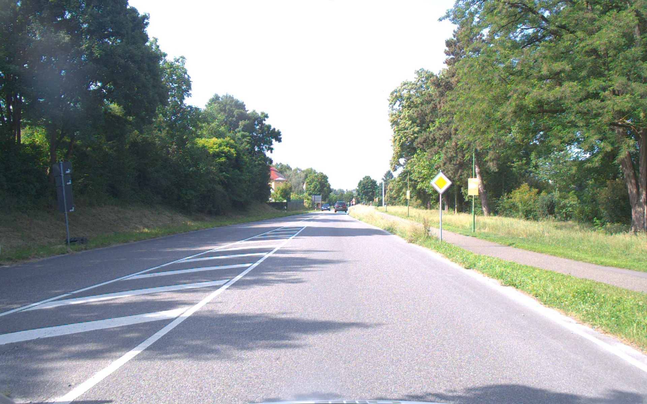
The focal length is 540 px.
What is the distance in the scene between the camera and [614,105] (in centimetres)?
2112

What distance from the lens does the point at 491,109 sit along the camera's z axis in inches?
1017

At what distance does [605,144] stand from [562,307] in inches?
767

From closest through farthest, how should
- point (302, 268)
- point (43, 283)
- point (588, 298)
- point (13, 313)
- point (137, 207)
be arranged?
1. point (13, 313)
2. point (588, 298)
3. point (43, 283)
4. point (302, 268)
5. point (137, 207)

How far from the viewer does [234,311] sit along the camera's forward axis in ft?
25.1

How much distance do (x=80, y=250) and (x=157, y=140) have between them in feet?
61.3

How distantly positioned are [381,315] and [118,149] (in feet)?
95.3

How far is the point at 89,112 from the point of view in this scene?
23.6m

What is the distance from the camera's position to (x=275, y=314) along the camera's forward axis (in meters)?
7.53

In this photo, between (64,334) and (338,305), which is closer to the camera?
(64,334)

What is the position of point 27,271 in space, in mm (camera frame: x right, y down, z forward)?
(-7308, 1680, 13180)

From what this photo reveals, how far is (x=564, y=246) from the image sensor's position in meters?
18.9

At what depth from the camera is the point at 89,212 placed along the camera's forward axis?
28054 mm

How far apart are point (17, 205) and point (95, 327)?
65.2 ft

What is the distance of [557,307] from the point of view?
8.48 meters

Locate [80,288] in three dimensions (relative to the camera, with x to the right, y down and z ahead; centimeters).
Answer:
(-459, 157, 1004)

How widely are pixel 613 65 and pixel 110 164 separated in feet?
88.6

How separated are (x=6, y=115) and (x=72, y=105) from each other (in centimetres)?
277

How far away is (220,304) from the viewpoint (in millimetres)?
8298

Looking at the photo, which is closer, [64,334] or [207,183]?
[64,334]

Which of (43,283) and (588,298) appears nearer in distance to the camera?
(588,298)

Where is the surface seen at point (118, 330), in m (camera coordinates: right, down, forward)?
(-2.53, 1.51, 6.53)

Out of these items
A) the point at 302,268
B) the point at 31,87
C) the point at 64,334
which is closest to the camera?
the point at 64,334
